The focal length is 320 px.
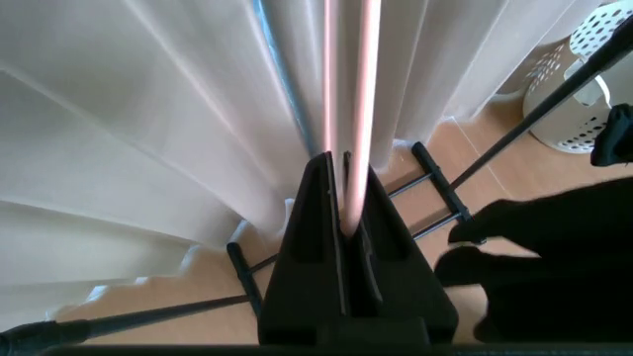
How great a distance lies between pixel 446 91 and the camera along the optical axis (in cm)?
81.9

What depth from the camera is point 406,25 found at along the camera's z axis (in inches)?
18.88

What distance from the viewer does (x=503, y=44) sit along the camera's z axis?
0.810m

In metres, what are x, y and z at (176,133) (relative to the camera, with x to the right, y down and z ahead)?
(-0.206, -0.065, 0.485)

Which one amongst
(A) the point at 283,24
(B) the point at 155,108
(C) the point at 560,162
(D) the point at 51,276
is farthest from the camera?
(C) the point at 560,162

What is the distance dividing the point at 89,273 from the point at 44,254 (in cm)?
17.0

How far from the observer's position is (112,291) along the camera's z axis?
1.189 m

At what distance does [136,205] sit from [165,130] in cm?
23.9

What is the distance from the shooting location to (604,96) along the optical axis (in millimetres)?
800

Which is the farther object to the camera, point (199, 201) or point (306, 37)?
point (199, 201)

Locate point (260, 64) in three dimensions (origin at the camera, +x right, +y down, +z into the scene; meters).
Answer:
(-0.067, -0.143, 0.410)

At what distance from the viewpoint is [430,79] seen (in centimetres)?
79.0

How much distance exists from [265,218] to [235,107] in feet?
1.632

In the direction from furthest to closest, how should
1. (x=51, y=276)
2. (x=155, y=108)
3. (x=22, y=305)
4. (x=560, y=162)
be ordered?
(x=560, y=162) > (x=22, y=305) > (x=51, y=276) > (x=155, y=108)

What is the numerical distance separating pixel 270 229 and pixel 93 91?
2.568ft

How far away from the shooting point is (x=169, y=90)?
430 millimetres

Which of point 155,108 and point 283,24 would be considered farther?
point 155,108

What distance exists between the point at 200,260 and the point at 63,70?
96.3 cm

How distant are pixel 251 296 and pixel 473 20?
0.978 meters

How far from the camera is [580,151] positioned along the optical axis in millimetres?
1070

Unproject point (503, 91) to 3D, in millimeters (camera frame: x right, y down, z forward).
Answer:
(692, -312, 1167)

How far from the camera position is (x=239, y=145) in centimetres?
70.2
